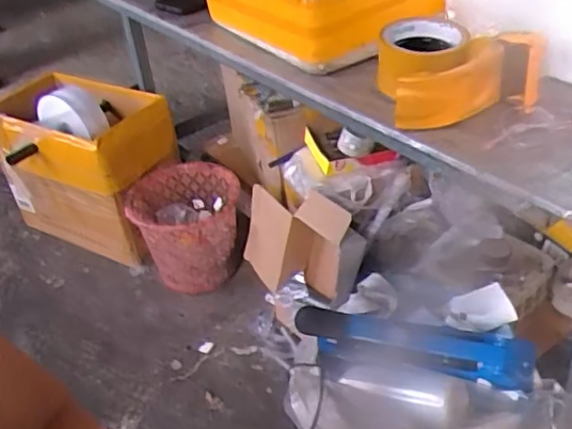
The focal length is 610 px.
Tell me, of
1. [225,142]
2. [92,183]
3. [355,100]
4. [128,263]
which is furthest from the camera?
[225,142]

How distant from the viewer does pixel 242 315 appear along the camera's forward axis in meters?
1.529

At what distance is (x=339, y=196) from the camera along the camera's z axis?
133.6 centimetres

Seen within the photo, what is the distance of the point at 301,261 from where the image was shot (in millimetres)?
1340

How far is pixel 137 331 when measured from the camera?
151.8cm

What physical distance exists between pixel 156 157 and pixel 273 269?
1.423 ft

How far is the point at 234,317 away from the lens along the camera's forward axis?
5.002 feet

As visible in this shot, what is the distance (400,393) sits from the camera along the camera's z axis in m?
0.816

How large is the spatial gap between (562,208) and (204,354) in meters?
1.077

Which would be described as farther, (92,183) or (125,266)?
(125,266)

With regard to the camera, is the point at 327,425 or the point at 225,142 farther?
the point at 225,142

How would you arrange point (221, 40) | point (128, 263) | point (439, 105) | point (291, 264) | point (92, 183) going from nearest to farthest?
1. point (439, 105)
2. point (221, 40)
3. point (291, 264)
4. point (92, 183)
5. point (128, 263)

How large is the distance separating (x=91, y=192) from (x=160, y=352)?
1.471 ft

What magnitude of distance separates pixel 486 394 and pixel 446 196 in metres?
0.625

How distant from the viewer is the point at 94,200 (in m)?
1.599

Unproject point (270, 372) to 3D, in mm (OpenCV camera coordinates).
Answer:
(-35, 356, 1365)

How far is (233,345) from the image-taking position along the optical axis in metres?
1.441

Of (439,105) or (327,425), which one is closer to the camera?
(439,105)

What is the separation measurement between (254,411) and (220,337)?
0.227m

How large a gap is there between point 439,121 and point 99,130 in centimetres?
116.4

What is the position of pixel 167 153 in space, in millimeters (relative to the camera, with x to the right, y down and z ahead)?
(-312, -161, 1595)

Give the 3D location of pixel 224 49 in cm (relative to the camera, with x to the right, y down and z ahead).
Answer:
(-8.5, -22.7, 83.7)

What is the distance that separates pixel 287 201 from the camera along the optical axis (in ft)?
4.709
